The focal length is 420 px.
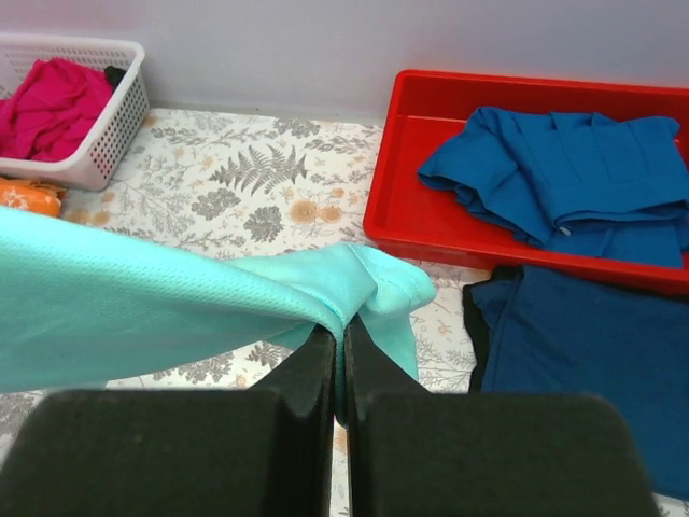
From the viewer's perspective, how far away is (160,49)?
2.223 feet

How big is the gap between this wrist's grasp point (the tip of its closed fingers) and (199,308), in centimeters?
4.9

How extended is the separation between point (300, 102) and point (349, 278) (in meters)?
0.64

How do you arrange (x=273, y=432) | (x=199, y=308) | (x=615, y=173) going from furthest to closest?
(x=615, y=173)
(x=199, y=308)
(x=273, y=432)

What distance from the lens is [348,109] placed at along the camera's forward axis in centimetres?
70.3

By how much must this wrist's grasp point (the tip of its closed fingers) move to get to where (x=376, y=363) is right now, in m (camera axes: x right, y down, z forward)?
(0.008, 0.003, -0.055)

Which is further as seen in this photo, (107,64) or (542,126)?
(107,64)

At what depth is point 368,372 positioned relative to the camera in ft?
0.29

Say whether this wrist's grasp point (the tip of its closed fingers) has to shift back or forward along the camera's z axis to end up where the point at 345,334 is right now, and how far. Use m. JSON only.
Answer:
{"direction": "back", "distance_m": 0.032}

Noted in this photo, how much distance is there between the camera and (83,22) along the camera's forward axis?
26.13 inches

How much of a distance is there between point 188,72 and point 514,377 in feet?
2.23

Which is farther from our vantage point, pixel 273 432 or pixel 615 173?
pixel 615 173

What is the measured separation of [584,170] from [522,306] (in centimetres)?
20.7

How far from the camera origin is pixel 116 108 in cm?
60.8

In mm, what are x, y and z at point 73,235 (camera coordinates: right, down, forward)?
(-76, -8, 117)

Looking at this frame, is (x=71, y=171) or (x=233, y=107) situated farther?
(x=233, y=107)

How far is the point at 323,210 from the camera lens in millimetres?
618

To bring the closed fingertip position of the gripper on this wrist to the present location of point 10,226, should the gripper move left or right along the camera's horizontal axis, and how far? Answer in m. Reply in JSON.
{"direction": "left", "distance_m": 0.089}

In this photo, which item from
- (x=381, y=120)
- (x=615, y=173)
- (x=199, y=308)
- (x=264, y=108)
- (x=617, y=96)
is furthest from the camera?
(x=264, y=108)

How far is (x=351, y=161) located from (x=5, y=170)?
1.645 ft

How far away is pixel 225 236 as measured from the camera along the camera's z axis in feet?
2.01

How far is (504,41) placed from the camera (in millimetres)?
558

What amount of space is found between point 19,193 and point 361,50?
0.54 metres

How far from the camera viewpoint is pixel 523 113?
60.6 centimetres

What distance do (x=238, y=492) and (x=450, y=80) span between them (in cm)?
66.4

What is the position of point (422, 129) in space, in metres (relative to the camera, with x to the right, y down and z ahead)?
(0.122, -0.210, 0.664)

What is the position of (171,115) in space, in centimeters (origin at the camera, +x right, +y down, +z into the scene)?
(-30.4, -25.9, 73.8)
